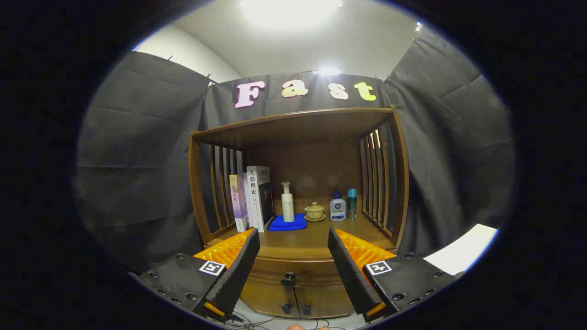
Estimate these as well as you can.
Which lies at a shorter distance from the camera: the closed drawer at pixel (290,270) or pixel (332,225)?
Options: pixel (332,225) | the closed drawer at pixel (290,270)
the closed drawer at pixel (290,270)
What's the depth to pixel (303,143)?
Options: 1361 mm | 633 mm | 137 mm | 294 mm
633 mm
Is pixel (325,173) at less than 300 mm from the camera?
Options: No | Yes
No
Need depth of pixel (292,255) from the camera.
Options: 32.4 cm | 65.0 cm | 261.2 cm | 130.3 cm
32.4 cm
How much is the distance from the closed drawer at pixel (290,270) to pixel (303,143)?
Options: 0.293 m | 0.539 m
0.539 m
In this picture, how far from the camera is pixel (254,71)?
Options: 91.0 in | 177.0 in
91.0 in
